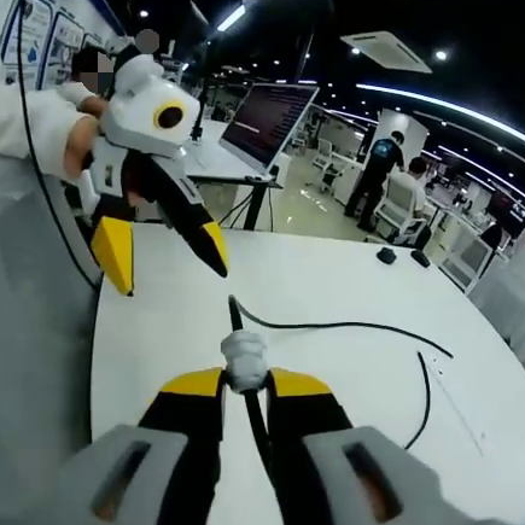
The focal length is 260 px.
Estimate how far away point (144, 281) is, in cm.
40.3
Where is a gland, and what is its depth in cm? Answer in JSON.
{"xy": [244, 355], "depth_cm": 11.7}
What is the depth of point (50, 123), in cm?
17.0
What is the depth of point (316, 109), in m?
4.962
